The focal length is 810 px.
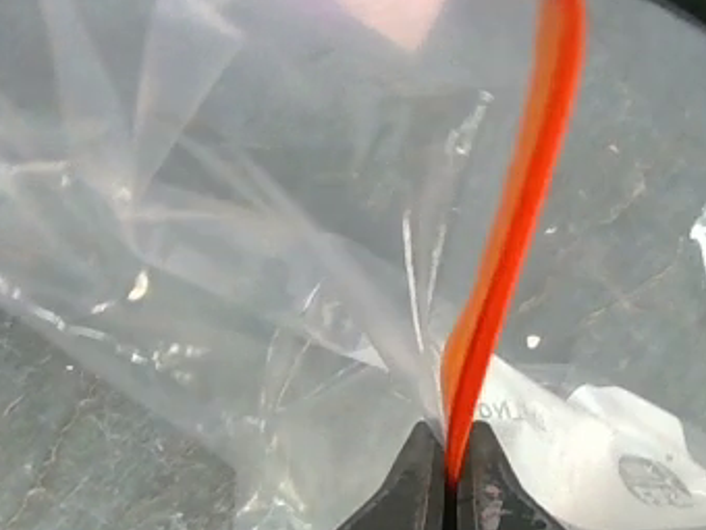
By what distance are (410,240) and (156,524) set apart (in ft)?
0.53

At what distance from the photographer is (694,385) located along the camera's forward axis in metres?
0.39

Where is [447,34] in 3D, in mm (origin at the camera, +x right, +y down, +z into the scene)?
(46, -109, 391)

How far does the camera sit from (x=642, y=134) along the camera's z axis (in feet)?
1.35

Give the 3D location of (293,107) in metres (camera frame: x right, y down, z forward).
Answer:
(-0.024, -0.068, 0.367)

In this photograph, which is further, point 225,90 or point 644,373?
point 644,373

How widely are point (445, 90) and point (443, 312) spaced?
10.4 centimetres

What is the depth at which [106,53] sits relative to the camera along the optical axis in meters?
0.35

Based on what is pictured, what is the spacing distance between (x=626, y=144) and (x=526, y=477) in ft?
0.58

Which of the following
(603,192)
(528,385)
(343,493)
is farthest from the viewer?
(603,192)

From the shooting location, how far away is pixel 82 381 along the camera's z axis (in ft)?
1.06

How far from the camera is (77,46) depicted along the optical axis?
0.35 metres

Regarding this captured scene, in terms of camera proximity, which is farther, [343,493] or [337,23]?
[337,23]

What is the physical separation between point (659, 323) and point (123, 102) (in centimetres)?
26.8

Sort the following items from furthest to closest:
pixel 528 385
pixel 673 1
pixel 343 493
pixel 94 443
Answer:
pixel 528 385 → pixel 343 493 → pixel 94 443 → pixel 673 1

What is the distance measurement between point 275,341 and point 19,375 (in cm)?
9.6

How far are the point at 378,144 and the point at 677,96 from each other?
0.562 ft

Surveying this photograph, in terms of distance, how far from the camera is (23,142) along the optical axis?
0.33 meters

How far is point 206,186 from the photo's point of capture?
352 mm

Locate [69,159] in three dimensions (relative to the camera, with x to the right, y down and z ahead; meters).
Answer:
(-0.109, -0.040, 0.337)

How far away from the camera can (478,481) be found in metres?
0.11

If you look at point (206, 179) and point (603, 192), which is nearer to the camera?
point (206, 179)

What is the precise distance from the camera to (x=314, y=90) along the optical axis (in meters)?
0.37
